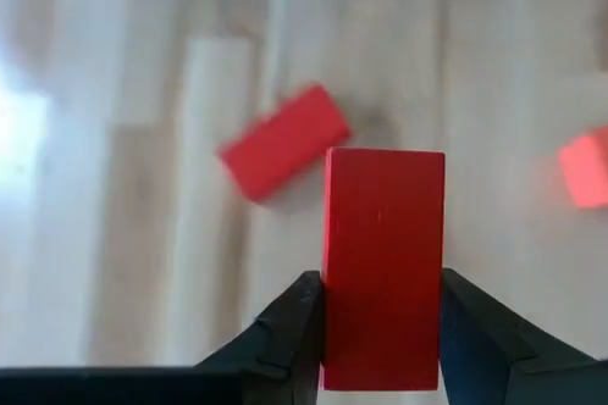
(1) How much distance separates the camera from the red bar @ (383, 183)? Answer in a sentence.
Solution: The camera sees the red bar @ (383, 183) at a depth of 9.6 cm.
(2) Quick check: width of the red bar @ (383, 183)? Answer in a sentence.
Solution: The true width of the red bar @ (383, 183) is 2.8 cm.
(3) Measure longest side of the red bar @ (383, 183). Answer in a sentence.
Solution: Along its longest axis, the red bar @ (383, 183) measures 5.8 cm.
